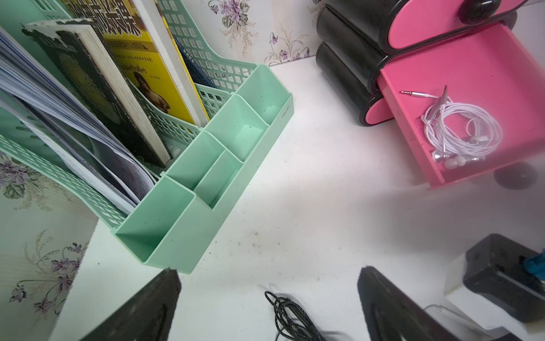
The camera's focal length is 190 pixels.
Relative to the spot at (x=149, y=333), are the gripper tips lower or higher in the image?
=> higher
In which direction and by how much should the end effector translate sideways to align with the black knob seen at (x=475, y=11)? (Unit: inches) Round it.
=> right by 9 in
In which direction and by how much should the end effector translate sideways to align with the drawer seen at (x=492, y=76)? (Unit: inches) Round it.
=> right by 12 in
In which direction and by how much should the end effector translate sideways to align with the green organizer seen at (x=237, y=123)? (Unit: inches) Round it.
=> left by 2 in
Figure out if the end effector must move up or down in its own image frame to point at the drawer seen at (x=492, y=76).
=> up
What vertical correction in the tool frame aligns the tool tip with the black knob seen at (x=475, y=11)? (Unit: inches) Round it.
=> up by 5 in
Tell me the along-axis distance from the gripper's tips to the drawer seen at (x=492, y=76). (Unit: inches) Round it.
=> approximately 9 in
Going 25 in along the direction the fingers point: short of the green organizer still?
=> no
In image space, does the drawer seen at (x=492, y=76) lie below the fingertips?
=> no
